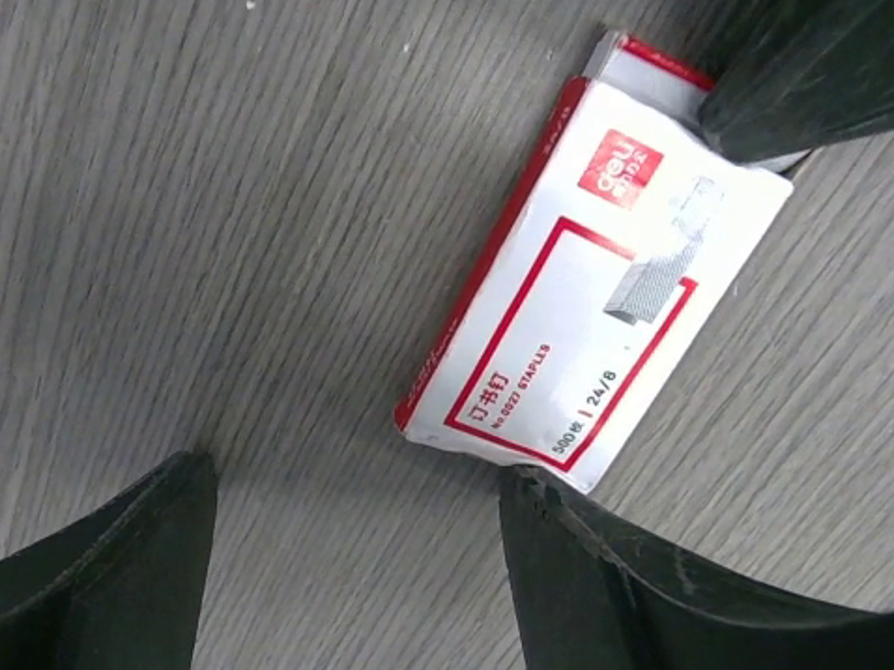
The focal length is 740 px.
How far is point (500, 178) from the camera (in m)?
0.127
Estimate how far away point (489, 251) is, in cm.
12.9
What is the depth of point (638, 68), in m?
0.112
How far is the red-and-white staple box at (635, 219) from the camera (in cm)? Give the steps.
Actual span ≈ 7.3 cm
Endpoints: (505, 464), (708, 83)
Apparent span = √((708 - 505)² + (464 - 83)²) = 432 px
Distance = focal length × actual span / apparent span = 740 × 7.3 / 432 = 12.5 cm
